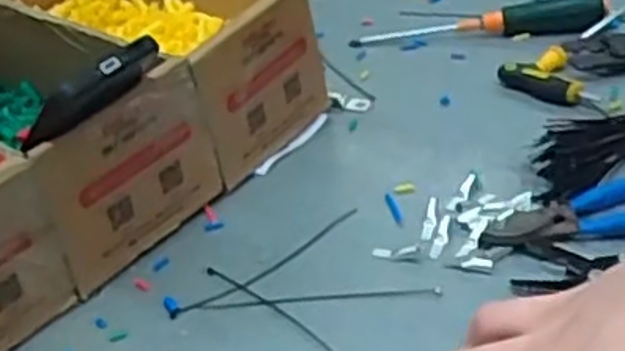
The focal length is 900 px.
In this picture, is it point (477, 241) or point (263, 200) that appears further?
point (263, 200)

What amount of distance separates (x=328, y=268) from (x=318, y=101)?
0.185 metres

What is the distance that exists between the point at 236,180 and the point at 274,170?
3.1cm

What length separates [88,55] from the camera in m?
0.665

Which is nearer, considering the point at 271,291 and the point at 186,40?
the point at 271,291

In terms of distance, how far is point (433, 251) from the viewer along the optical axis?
0.571m

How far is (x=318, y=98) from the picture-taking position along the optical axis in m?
0.713

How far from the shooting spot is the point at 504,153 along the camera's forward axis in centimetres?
63.6

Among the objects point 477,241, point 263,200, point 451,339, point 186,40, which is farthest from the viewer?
point 186,40

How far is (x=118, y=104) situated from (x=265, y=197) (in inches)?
5.45

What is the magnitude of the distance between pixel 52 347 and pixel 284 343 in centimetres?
14.2

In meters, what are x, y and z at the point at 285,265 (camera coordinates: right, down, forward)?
(-0.017, 0.057, 0.578)

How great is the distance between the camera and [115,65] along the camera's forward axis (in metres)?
0.511

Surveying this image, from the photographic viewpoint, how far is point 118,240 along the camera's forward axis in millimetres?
586

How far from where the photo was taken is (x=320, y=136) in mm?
701

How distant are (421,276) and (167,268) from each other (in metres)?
0.166

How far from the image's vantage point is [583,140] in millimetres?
608

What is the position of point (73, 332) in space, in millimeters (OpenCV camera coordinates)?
(-145, 95, 559)

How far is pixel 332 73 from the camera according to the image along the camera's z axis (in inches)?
30.76

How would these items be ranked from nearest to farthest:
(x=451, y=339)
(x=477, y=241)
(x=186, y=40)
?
(x=451, y=339)
(x=477, y=241)
(x=186, y=40)

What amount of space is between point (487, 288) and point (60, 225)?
10.10 inches

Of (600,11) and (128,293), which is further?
(600,11)

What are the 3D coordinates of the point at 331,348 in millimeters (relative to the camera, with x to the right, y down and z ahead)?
(11, 99, 516)
